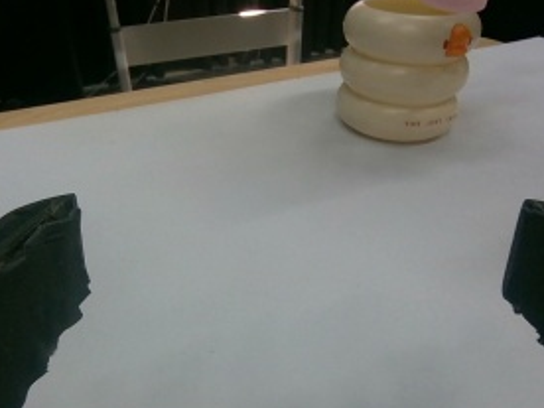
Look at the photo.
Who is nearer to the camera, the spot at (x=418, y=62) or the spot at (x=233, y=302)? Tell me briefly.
It's the spot at (x=233, y=302).
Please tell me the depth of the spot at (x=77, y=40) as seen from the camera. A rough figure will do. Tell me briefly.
The depth is 165 cm.
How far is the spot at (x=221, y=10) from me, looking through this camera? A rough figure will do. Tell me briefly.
It's roughly 184 cm from the lens.
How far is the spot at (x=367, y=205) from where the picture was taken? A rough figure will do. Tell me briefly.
28 cm, roughly.
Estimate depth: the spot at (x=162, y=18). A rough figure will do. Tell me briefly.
I'd say 175 cm.
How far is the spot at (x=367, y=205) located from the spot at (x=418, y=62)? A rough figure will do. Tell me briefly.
That's roughly 12 cm.
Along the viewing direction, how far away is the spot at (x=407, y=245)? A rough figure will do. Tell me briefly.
Close to 25 cm.
